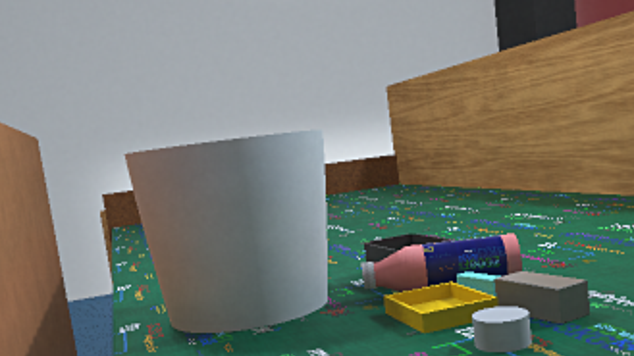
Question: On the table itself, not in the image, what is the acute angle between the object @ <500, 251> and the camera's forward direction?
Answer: 86°

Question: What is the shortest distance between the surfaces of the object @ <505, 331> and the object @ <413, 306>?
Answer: 4.7 cm

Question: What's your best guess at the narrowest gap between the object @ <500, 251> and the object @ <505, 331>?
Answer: 15.4 cm

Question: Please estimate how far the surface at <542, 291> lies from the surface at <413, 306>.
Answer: 14.3 cm

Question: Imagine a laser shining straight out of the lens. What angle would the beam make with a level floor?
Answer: 3°

